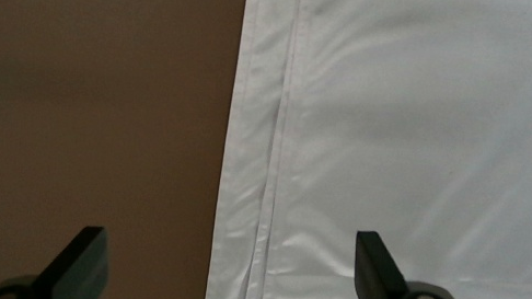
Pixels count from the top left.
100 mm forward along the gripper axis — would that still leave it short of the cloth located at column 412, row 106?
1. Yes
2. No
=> 1
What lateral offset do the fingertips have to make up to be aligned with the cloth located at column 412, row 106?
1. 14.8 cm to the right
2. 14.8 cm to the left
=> 1
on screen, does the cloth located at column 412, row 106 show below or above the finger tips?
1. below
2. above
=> 2
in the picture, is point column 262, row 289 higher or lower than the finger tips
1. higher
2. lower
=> 2
